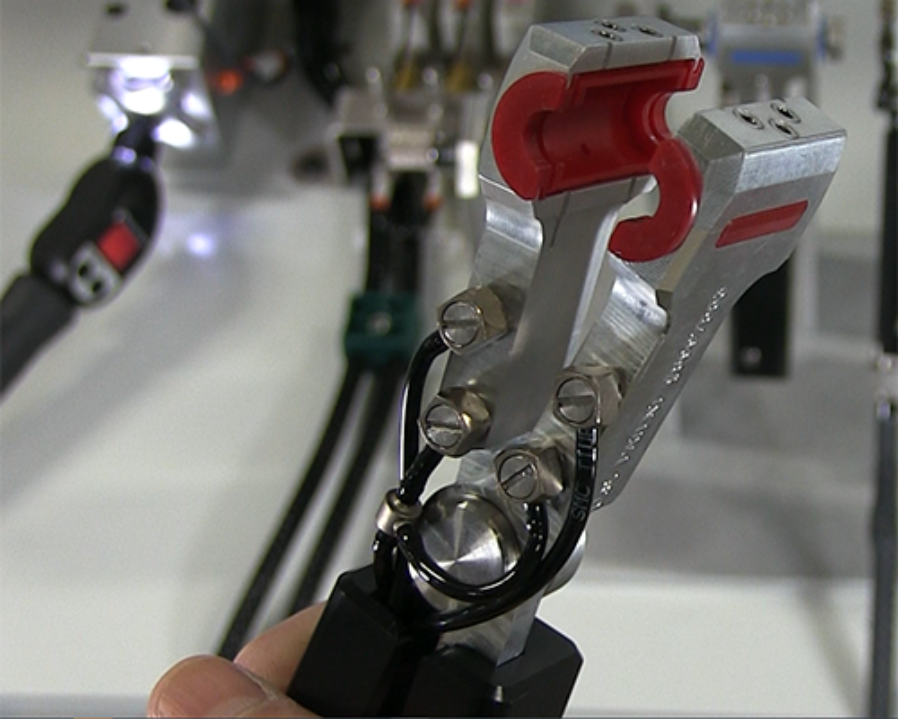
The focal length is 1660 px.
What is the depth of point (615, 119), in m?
0.28
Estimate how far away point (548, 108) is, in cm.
27.2
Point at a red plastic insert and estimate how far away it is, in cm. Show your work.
Location: (602, 144)
Edge pixels: (501, 97), (699, 189)
Apparent size = sqrt((699 - 501)^2 + (189 - 97)^2) = 218 px
True size: about 3.7 cm
Distance from the camera = focal length * true size / apparent size = 1660 * 3.7 / 218 = 28.2 cm
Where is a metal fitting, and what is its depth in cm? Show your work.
Location: (455, 421)
Edge pixels: (430, 444), (480, 398)
Apparent size = sqrt((480 - 430)^2 + (444 - 398)^2) = 68 px
True size: about 1.2 cm
Distance from the camera = focal length * true size / apparent size = 1660 * 1.2 / 68 = 29.3 cm
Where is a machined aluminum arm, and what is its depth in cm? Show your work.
Location: (604, 272)
Edge pixels: (437, 601), (695, 40)
Apparent size = sqrt((695 - 437)^2 + (601 - 40)^2) = 617 px
True size: about 10.5 cm
Distance from the camera = focal length * true size / apparent size = 1660 * 10.5 / 617 = 28.2 cm
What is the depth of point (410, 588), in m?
0.32
